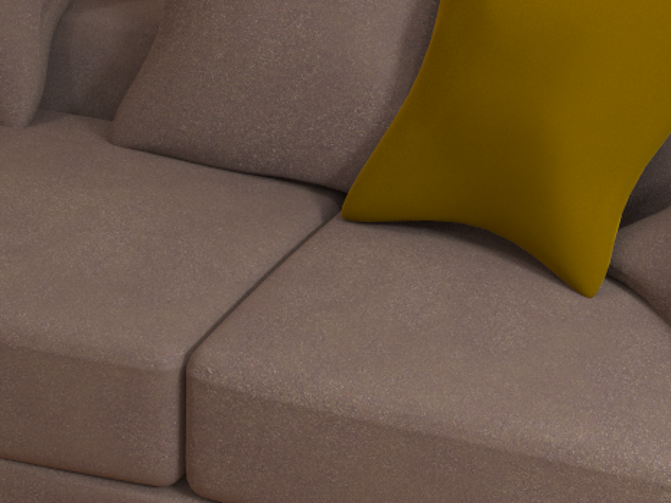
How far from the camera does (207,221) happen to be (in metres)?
2.22

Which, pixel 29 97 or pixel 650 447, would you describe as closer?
pixel 650 447

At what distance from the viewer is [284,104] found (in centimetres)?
239

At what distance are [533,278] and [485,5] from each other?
467mm

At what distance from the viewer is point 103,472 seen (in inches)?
75.2

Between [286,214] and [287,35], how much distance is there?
33cm

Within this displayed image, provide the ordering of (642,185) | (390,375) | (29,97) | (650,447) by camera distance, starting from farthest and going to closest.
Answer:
1. (29,97)
2. (642,185)
3. (390,375)
4. (650,447)

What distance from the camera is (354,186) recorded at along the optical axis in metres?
2.29

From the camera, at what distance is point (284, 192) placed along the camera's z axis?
95.5 inches

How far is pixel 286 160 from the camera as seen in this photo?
242cm

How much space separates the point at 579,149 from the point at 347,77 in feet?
1.75

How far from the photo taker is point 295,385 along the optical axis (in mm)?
1754

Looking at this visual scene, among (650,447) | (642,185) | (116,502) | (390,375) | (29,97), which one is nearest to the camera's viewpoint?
(650,447)

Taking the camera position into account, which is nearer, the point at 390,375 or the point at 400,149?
the point at 390,375

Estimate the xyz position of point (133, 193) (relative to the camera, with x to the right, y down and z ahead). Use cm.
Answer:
(-36, -10, 229)

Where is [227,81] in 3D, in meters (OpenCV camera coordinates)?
(-0.20, -0.32, 2.43)

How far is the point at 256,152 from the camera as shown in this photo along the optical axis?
8.00ft

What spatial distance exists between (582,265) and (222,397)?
0.59m

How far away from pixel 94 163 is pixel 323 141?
439 millimetres

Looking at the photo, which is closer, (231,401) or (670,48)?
(231,401)

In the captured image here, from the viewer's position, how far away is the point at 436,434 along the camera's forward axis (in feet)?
5.56

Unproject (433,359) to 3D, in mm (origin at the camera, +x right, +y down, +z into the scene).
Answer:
(138, 152, 1790)

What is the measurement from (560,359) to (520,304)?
6.5 inches
